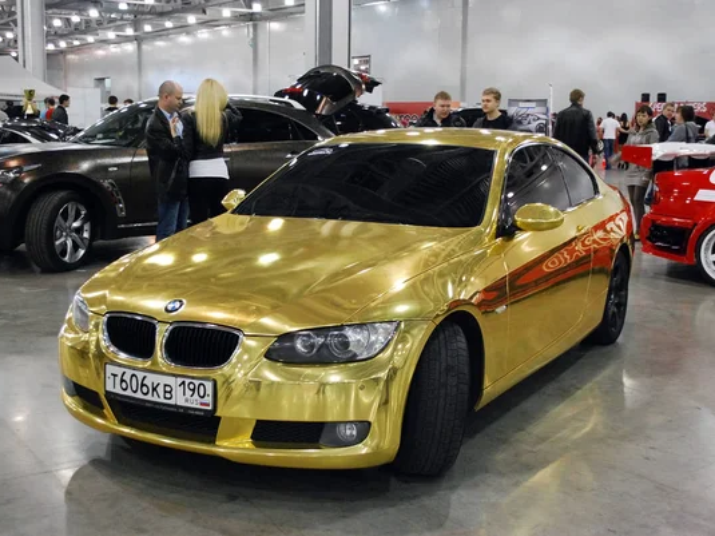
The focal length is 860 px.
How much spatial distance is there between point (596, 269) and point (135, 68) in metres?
42.4

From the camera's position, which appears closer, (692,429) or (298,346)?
(298,346)

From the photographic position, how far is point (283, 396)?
2.72 metres

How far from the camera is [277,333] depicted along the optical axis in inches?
109

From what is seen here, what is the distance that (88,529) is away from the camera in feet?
9.08

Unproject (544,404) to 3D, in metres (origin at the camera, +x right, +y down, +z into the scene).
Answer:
(0.89, 0.65, 4.12)

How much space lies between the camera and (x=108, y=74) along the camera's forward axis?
151 feet

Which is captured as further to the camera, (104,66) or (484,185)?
(104,66)

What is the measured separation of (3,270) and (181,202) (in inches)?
76.8

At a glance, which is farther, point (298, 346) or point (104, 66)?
point (104, 66)

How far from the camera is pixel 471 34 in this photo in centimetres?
2785

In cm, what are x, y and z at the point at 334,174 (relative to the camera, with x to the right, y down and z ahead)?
(-11, -45, 412)

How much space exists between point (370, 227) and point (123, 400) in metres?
1.25

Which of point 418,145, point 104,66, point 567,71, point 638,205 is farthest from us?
point 104,66

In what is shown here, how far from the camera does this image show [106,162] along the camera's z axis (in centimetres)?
720

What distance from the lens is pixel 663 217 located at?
7.26 metres

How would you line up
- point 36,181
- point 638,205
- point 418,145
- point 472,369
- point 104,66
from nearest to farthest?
point 472,369 < point 418,145 < point 36,181 < point 638,205 < point 104,66

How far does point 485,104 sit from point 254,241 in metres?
4.46

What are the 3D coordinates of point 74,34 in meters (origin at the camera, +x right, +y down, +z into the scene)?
(-14.17, -11.70, 42.93)

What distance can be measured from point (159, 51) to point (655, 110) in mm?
26416

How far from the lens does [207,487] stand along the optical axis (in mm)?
3086

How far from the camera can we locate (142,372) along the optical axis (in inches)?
113

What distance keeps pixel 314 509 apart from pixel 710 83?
22.7m
